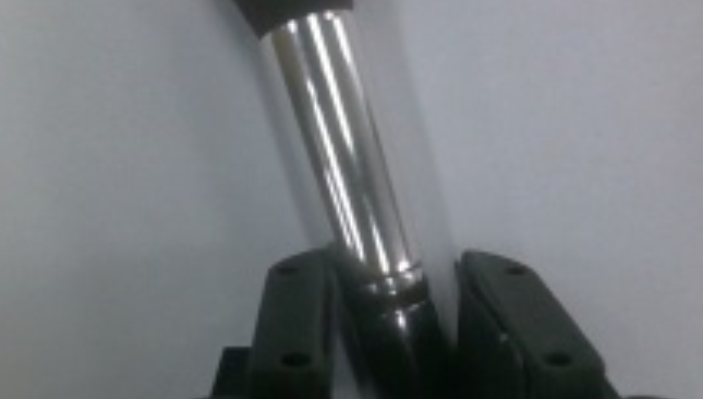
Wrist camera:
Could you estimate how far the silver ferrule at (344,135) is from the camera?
8.7 centimetres
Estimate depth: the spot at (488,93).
10.8 centimetres
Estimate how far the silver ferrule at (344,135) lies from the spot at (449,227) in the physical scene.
2.5 centimetres
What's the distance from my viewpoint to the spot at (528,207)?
10.8 centimetres
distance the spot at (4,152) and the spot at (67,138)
1.0 centimetres
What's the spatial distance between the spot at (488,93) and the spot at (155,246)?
5.6 centimetres
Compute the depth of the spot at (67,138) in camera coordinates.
10.9 centimetres
